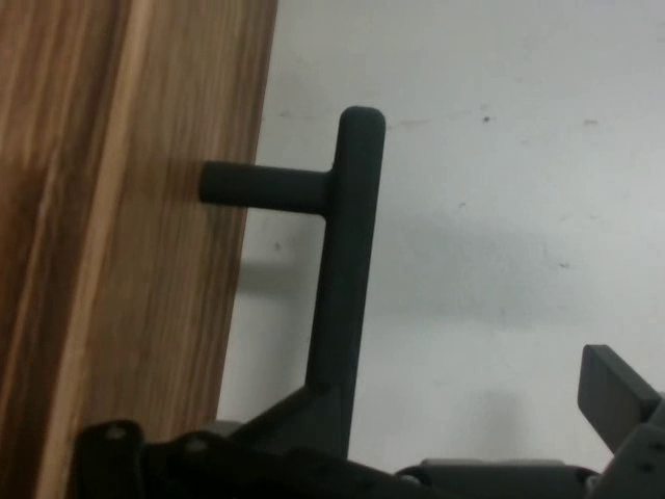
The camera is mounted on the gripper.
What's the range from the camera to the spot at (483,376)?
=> 25.2 cm
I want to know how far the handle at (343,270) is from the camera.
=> 18.9 cm
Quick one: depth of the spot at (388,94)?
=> 27.9 cm
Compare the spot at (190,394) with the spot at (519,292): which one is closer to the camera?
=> The spot at (190,394)
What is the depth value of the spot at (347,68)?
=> 28.4 cm
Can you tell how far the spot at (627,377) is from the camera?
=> 14.7 cm
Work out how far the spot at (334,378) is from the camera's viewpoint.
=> 18.4 cm
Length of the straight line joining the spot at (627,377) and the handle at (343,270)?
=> 8.1 cm
